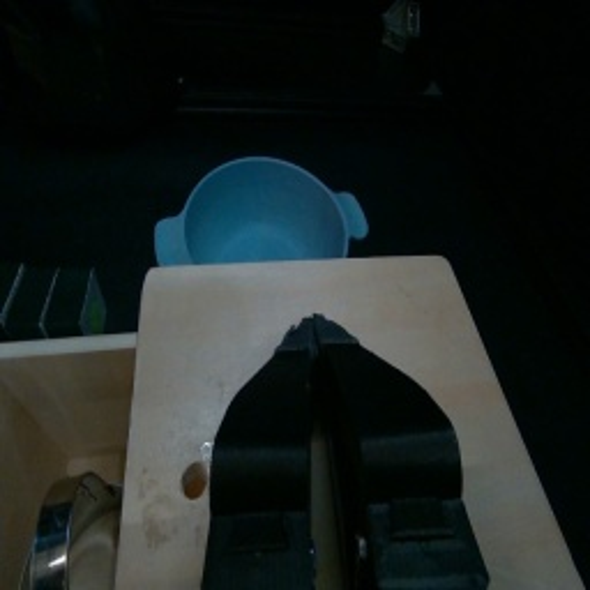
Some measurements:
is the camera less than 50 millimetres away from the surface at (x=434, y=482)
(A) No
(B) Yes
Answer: A
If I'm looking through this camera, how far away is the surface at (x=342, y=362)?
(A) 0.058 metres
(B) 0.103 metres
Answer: B
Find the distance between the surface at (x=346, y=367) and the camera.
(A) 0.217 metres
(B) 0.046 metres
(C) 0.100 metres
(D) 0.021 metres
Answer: C
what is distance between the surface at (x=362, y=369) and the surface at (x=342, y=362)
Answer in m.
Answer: 0.007 metres.
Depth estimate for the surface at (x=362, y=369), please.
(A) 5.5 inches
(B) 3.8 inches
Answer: B
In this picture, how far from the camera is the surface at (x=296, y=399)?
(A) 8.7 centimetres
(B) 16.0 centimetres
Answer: A
